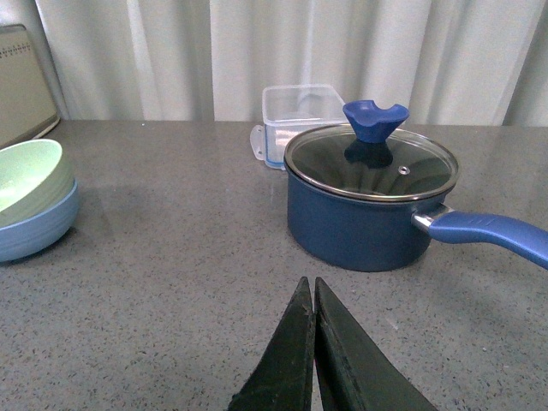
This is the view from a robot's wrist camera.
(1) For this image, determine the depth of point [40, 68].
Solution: 24.4 in
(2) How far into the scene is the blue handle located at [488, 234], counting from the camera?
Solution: 9.3 in
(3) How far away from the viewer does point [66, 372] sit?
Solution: 9.5 in
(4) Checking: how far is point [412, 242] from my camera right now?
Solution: 12.2 in
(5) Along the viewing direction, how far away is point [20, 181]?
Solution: 15.3 in
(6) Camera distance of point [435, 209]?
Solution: 11.4 in
